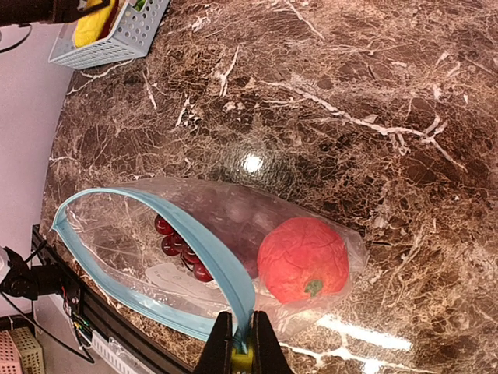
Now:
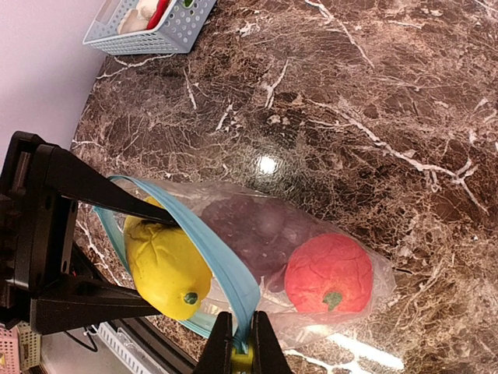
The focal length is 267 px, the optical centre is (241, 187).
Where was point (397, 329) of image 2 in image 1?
[384, 307]
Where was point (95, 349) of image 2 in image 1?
[92, 361]
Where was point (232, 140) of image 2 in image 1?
[191, 133]
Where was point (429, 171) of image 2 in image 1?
[395, 133]
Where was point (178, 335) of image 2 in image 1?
[164, 337]
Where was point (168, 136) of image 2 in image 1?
[133, 140]
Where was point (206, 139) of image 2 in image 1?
[168, 137]
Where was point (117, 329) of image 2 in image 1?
[109, 339]
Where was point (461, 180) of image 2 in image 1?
[431, 138]
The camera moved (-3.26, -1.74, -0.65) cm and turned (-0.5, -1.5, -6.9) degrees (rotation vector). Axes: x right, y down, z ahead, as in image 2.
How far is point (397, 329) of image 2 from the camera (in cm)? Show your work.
Match in image 1: (384, 307)
Lens distortion: too large to triangulate
Depth by eye ≈ 20.7 cm
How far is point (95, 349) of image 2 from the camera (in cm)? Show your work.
Match in image 1: (92, 361)
Lens distortion: too large to triangulate
Depth by eye ≈ 41.0 cm
